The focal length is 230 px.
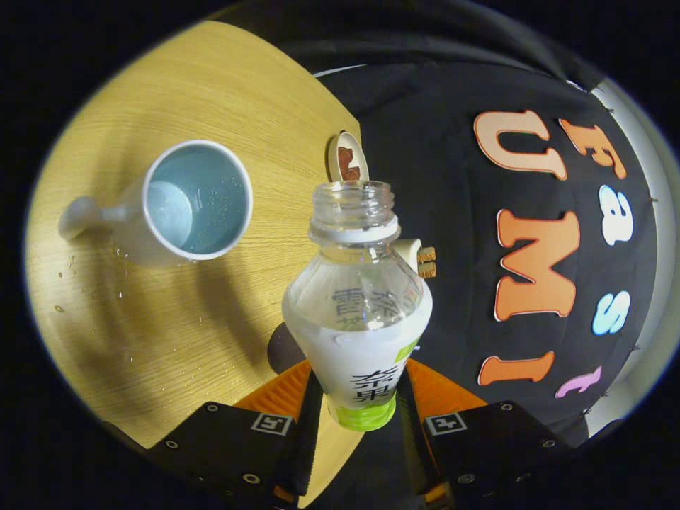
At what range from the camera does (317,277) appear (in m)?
0.083

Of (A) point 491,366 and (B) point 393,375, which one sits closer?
(B) point 393,375

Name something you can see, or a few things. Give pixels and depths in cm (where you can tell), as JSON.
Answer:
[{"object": "wooden table", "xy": [171, 340], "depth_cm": 17.2}, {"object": "uncapped bottle", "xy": [359, 312], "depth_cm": 7.5}, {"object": "white cup", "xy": [193, 202]}]

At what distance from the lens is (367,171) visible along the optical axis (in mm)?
665

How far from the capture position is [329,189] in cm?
7.6

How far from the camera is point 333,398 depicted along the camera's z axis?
109 mm

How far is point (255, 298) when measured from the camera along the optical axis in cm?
29.3

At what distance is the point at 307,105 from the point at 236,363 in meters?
0.597

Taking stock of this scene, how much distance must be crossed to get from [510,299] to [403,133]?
65.5cm

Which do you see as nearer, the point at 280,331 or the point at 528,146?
the point at 280,331

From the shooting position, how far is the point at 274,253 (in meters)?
0.338

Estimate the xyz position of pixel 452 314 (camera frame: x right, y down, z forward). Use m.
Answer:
(0.313, 0.192, 0.577)

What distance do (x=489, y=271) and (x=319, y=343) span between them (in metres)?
0.610

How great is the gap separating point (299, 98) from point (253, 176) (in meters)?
0.298

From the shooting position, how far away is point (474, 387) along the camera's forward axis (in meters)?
0.543

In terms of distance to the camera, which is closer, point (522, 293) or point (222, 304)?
point (222, 304)

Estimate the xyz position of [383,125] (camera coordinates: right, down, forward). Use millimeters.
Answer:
(131, -494, 648)

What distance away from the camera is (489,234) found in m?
0.529
